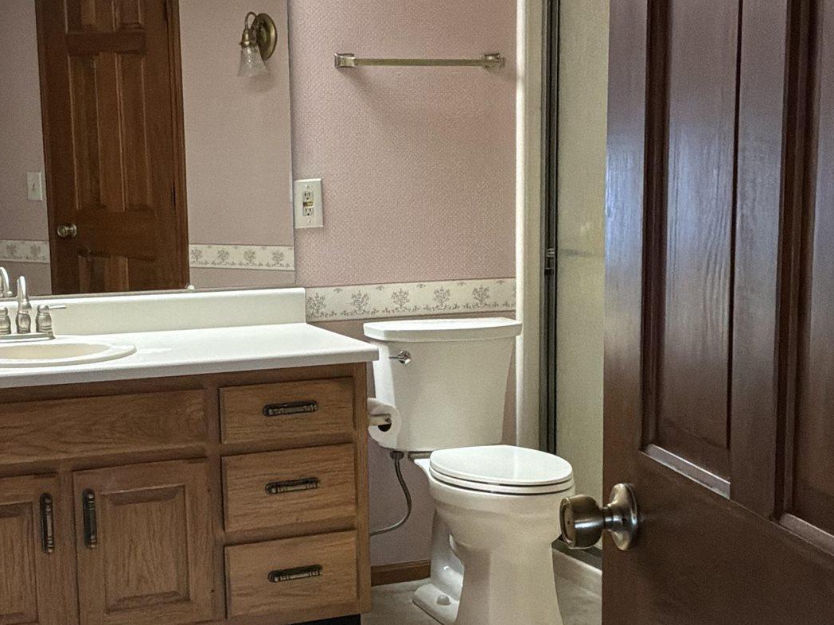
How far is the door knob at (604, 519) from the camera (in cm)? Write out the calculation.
Edge pixels: (559, 516), (639, 516)
Real size ≈ 7.8 cm
Size in the image = 639 - 559 = 80 px
Focal length ≈ 1480 px
Depth = focal length × real size / size in the image = 1480 × 7.8 / 80 = 144.3 cm
